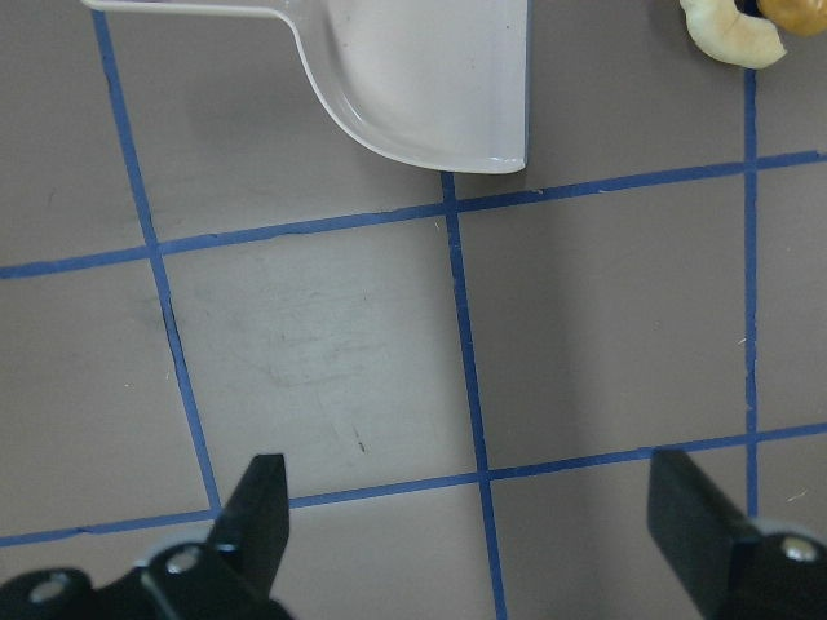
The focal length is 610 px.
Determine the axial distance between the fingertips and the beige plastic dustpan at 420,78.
That'd be 32.9 centimeters.
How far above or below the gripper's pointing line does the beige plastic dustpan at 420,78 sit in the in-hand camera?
A correction of 14.6 centimeters up.
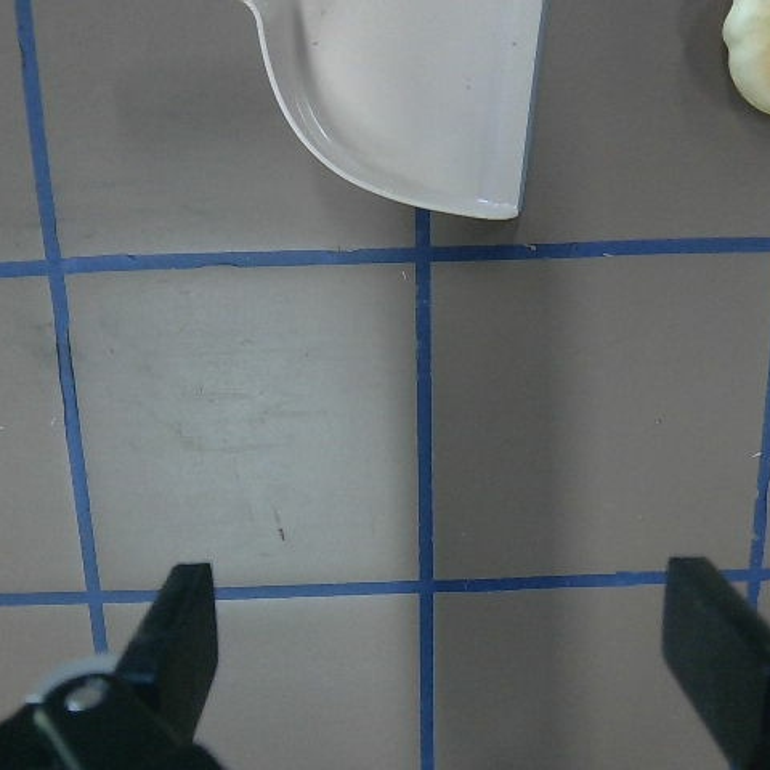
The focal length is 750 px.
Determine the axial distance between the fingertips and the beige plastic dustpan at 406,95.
That'd be 34.0 centimeters.
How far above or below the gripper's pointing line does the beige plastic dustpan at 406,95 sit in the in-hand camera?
A correction of 14.9 centimeters up.
